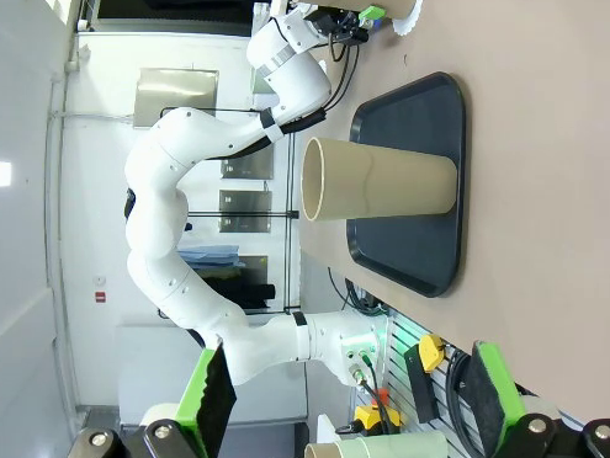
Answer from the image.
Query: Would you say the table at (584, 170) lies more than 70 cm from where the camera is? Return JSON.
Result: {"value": false}
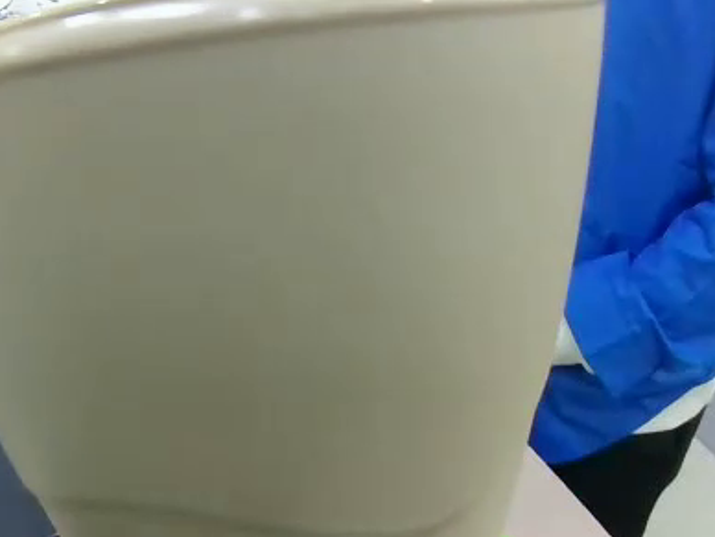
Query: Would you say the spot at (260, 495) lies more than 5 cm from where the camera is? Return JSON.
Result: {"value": true}
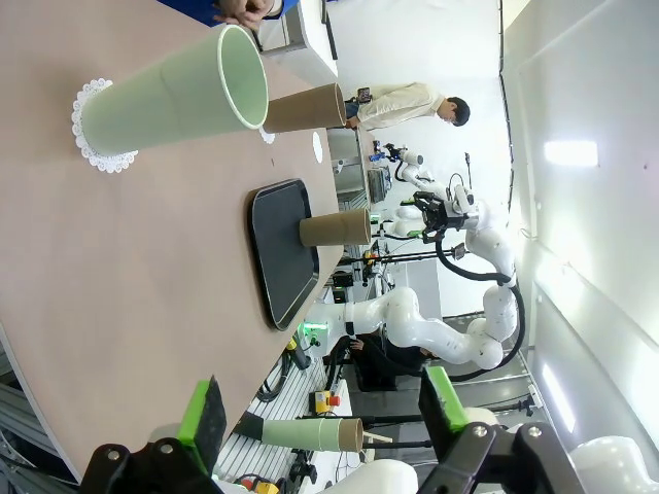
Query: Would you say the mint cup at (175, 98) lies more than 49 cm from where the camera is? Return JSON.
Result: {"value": false}
